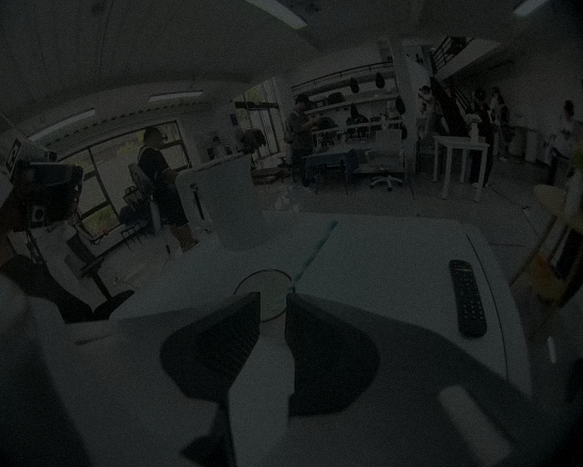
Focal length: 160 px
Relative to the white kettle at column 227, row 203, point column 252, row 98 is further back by 150.9 in.
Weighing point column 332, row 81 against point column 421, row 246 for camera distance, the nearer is point column 421, row 246.
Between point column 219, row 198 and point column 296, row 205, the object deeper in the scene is point column 296, row 205.
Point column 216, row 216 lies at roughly 15.1 in from the camera.
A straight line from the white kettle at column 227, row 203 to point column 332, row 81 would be 126.5 in long.
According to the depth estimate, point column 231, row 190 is 13.8 in from the camera.
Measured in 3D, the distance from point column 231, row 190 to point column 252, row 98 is 232.5 in.
